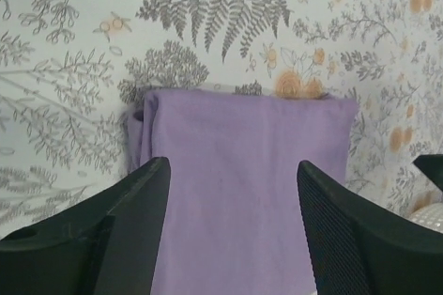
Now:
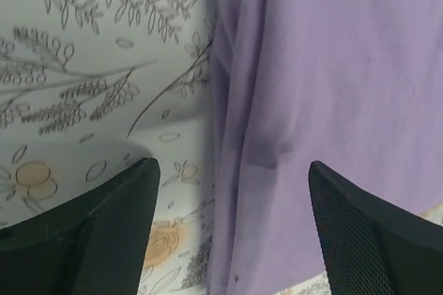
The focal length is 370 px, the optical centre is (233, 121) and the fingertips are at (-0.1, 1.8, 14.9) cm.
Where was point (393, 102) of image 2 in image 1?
[247, 206]
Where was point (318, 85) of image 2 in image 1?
[188, 193]
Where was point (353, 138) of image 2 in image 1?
[221, 228]
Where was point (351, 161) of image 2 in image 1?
[223, 244]
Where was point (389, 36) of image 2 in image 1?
[232, 167]
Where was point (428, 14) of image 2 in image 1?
[255, 153]
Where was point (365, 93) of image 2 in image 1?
[223, 199]
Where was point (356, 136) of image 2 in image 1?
[223, 227]
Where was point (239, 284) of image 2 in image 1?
out of view
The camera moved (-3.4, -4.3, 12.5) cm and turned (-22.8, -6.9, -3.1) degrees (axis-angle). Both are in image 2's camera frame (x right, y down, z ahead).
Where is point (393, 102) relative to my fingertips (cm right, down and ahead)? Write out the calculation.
In image 1: (247, 206)
Lens distortion: small
Without the rotation = (247, 206) rotated by (22.8, 6.9, 3.1) degrees = (292, 59)
Shift in x = 292 − 393 = -101 px
Pixels from centre = 292 − 233 = 59 px
Depth = (focal length × move right − pixels from centre × move ahead) ÷ shift = (370 × (-3.4) − 59 × 12.5) ÷ (-101) = (-1258 − 737.5) ÷ (-101) = -1995.5 ÷ (-101) = 19.8 cm
Right of the camera = (x − centre x) × depth ÷ focal length = (393 − 233) × 19.8 ÷ 370 = 8.6 cm
Down from the camera = (y − centre y) × depth ÷ focal length = (102 − 121) × 19.8 ÷ 370 = -1.0 cm
Offset = (right, down, depth) − fingertips = (8.6, -1.0, 19.8) − (-0.1, 1.8, 14.9) = (8.7, -2.8, 4.9) cm
Is that point where the fingertips would close? no
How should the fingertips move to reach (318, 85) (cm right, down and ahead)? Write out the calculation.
In image 1: (188, 193)
Lens distortion: small
Without the rotation = (188, 193) rotated by (22.8, 6.9, 3.1) degrees = (233, 42)
Shift in x = 233 − 318 = -85 px
Pixels from centre = 233 − 233 = 0 px
Depth = (focal length × move right − pixels from centre × move ahead) ÷ shift = (370 × (-3.4) − 0 × 12.5) ÷ (-85) = (-1258 − 0) ÷ (-85) = -1258 ÷ (-85) = 14.8 cm
Right of the camera = (x − centre x) × depth ÷ focal length = (318 − 233) × 14.8 ÷ 370 = 3.4 cm
Down from the camera = (y − centre y) × depth ÷ focal length = (85 − 121) × 14.8 ÷ 370 = -1.4 cm
Offset = (right, down, depth) − fingertips = (3.4, -1.4, 14.8) − (-0.1, 1.8, 14.9) = (3.5, -3.2, -0.1) cm
Is that point where the fingertips would close? no
